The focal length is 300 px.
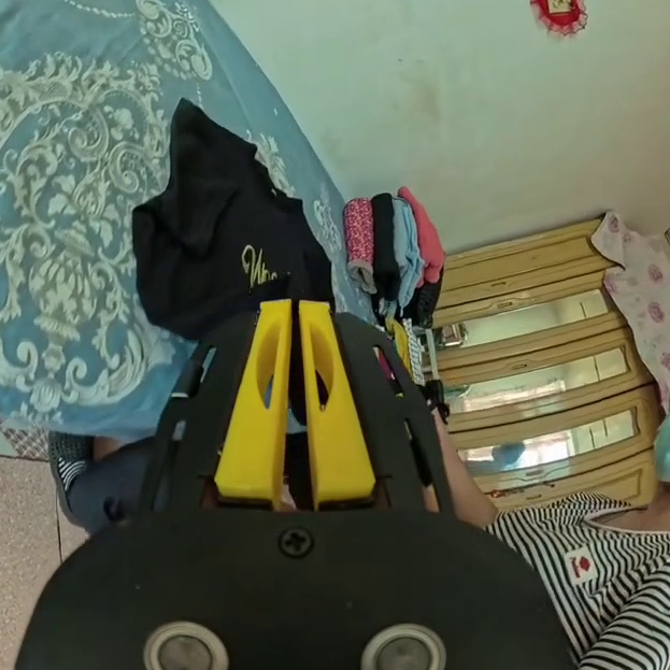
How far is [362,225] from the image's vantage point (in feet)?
3.882

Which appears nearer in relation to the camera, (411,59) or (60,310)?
(60,310)

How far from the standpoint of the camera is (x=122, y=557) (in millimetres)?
39

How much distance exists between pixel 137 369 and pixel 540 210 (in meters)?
2.081

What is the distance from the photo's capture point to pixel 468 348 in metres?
1.755

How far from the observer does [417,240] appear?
3.808 ft

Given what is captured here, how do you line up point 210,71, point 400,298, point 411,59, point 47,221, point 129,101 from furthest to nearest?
point 400,298 > point 411,59 > point 210,71 > point 129,101 > point 47,221

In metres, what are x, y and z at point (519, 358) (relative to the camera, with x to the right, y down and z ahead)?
(1.092, 0.148, 1.621)

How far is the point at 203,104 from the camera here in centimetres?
43.9

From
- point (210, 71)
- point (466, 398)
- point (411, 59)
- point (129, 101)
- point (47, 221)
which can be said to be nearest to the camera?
point (47, 221)

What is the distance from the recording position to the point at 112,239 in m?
0.259

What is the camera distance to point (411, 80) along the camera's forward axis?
0.814m

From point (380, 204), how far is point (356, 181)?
0.604 feet

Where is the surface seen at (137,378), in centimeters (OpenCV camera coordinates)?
(-20.2, 4.7, 26.8)

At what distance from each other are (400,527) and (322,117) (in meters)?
1.211

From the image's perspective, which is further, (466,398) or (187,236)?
(466,398)

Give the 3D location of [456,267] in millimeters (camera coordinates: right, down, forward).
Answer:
(795, -427, 1867)

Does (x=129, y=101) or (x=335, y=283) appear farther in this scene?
(x=335, y=283)

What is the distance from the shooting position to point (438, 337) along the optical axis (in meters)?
1.884

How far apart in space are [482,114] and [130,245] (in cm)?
132.0

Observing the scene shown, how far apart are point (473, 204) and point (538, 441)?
139.8 cm

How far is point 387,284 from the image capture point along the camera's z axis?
1.236 metres

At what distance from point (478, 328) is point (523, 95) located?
129.1cm
